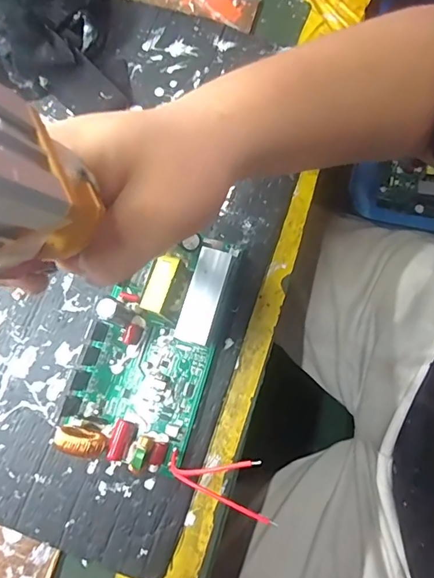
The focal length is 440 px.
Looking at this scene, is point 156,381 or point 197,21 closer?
point 156,381

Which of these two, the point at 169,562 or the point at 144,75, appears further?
the point at 144,75

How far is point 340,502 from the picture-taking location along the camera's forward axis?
1.594ft

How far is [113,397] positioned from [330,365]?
26.9cm

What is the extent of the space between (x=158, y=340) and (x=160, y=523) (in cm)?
13.3

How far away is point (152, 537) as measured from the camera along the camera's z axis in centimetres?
34.7

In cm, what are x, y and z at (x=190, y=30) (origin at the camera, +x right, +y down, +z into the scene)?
(-2.6, -25.8, 42.3)

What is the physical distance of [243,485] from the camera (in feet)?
1.883

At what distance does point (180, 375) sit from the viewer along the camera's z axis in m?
0.361

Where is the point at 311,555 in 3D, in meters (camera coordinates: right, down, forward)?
(0.096, 0.263, 0.457)

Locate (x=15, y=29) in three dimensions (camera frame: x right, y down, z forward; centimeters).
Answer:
(-17.0, -22.2, 37.4)

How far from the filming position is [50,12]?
392 mm

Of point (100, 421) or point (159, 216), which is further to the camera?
point (100, 421)

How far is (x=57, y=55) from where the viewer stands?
15.49 inches

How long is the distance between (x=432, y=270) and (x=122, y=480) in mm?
350

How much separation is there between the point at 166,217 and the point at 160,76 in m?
0.295

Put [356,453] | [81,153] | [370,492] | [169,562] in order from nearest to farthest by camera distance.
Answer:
[81,153] → [169,562] → [370,492] → [356,453]

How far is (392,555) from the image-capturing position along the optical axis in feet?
1.388

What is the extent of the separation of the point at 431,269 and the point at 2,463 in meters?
0.425

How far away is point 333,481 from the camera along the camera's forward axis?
51.2 cm

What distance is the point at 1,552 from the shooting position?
0.354 metres

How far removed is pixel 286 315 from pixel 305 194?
0.628 ft

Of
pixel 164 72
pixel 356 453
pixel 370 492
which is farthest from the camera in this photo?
pixel 356 453
